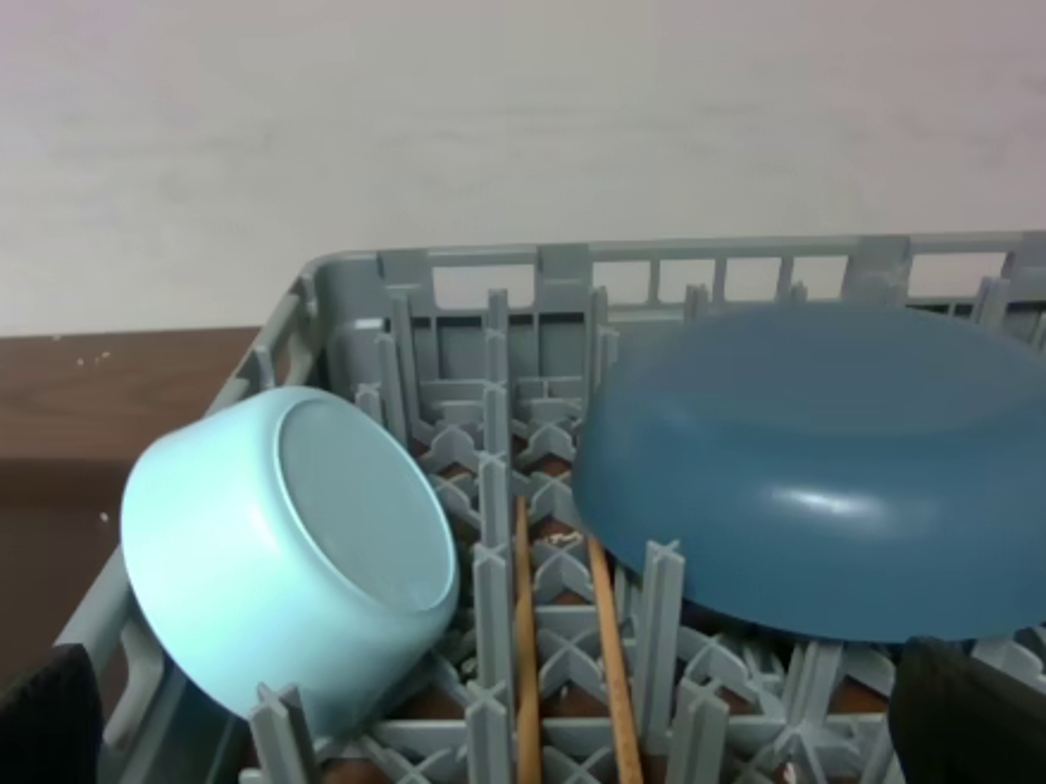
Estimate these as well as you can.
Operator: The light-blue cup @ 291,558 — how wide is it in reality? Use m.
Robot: ~0.105 m
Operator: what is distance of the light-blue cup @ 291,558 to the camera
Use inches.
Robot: ~8.5 in
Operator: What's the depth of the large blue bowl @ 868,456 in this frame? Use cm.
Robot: ~23.6 cm
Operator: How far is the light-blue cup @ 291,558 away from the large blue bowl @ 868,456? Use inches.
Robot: ~6.9 in
